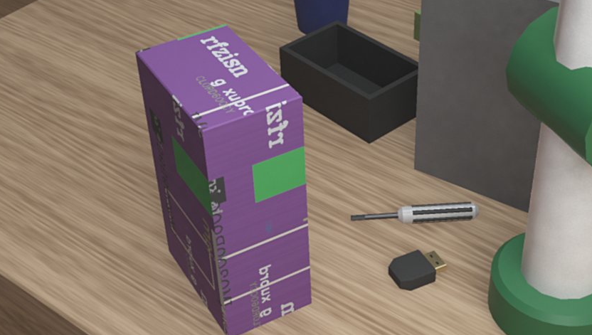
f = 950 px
Input: Camera distance of the tray at (358, 70)? Reply in plain English.
Output: It's about 831 millimetres away.
Input: Would you say the box at (230, 175) lies more than 1000 millimetres from where the camera is?
Output: no
Input: Estimate the true distance between the screwdriver at (427, 213) and the box at (230, 175). Reply in plain English.
Output: About 198 millimetres apart.
Input: What distance is the screwdriver at (427, 213) from the camera at? Reply in plain English.
Output: Approximately 673 millimetres.
Input: Which is closer to the camera if you compare the plug at (415, 269) and the spot at pixel (367, 171)? Reply in plain English.
Output: The plug at (415, 269) is closest.
